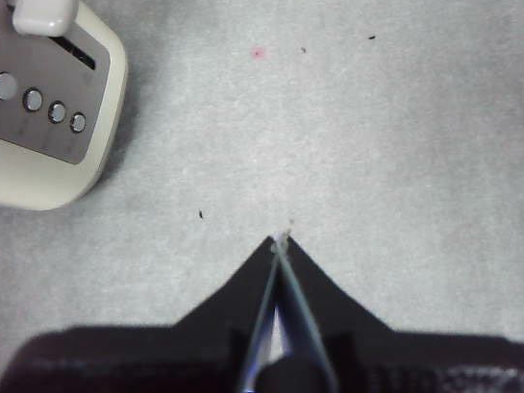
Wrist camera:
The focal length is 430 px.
What's the left-right and up-down distance between where the gripper is pointing and the button at pixel (4,85) (millimeters)? Number only. Count right and down as positive.
=> -142, -29
How far is the button at pixel (4,85) from where the picture was taken (millimeters)? Number only.
=> 220
